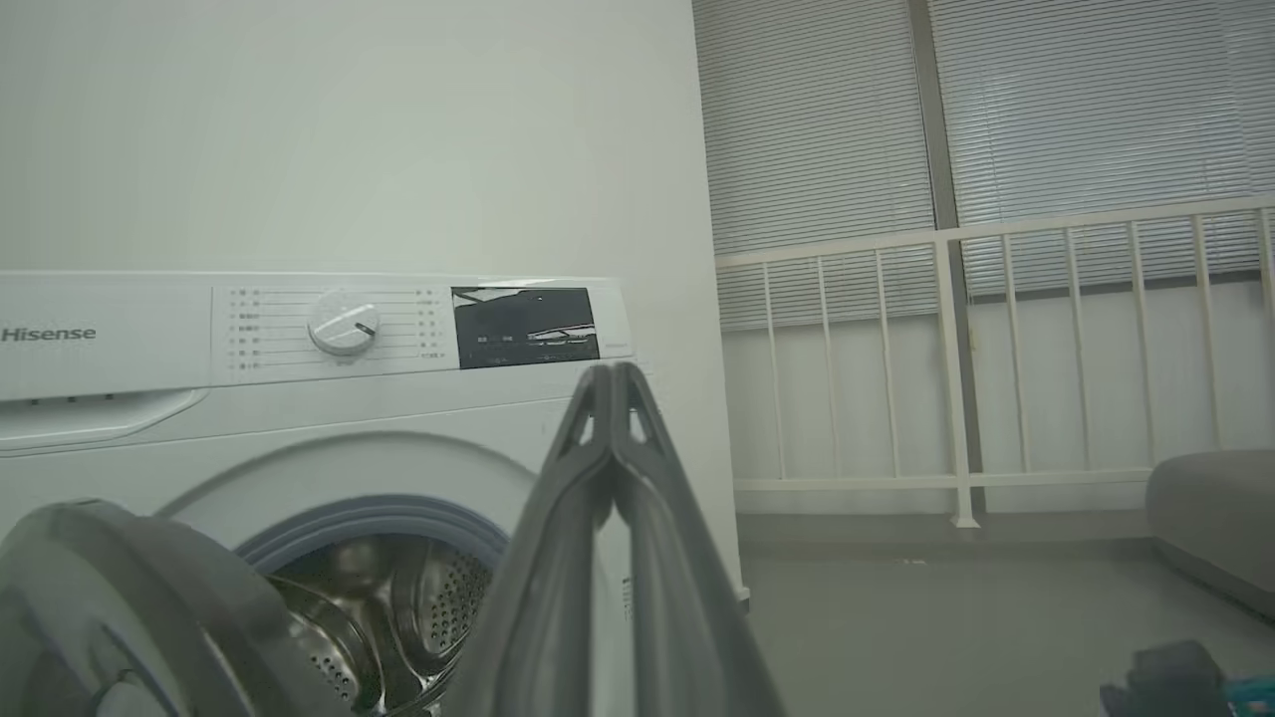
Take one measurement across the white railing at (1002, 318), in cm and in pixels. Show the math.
Real size ≈ 109.5 cm
Opposite edges: (993, 224), (1020, 485)
Apparent size = sqrt((1020 - 993)^2 + (485 - 224)^2) = 262 px
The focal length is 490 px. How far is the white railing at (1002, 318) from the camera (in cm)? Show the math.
Distance from the camera = focal length * real size / apparent size = 490 * 109.5 / 262 = 204.8 cm
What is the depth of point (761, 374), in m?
2.161
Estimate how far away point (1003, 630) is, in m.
1.186
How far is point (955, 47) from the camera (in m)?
2.067
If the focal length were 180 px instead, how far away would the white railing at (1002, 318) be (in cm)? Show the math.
Distance from the camera = focal length * real size / apparent size = 180 * 109.5 / 262 = 75.2 cm
